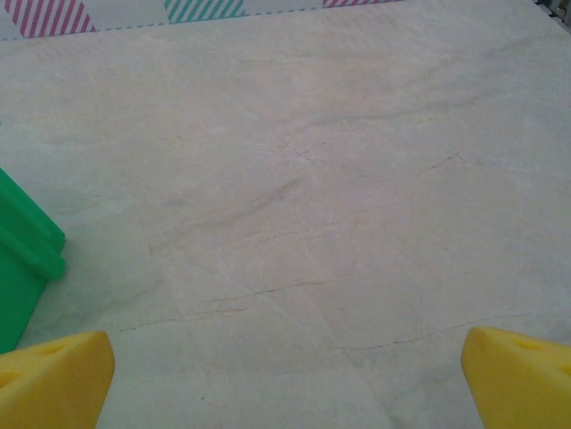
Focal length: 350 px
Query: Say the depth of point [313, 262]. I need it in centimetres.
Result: About 17.9 cm
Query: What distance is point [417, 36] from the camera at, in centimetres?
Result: About 31.5 cm
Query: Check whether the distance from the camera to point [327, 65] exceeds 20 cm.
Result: Yep
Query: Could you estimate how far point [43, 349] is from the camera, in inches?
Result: About 3.1 in
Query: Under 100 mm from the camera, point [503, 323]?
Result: Nope
